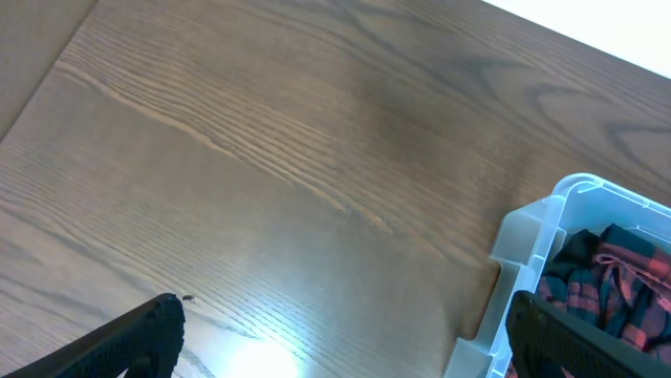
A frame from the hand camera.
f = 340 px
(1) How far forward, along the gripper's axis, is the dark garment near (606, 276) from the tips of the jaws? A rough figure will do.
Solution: 19 cm
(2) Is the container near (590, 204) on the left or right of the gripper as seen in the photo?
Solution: right
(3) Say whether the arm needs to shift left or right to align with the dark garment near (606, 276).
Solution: right
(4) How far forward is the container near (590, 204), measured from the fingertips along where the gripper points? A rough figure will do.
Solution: 22 cm
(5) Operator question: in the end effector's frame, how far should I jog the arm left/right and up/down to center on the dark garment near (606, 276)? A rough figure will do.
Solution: right by 26 cm and down by 15 cm
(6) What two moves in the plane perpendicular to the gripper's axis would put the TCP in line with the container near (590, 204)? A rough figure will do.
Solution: right by 24 cm and down by 8 cm
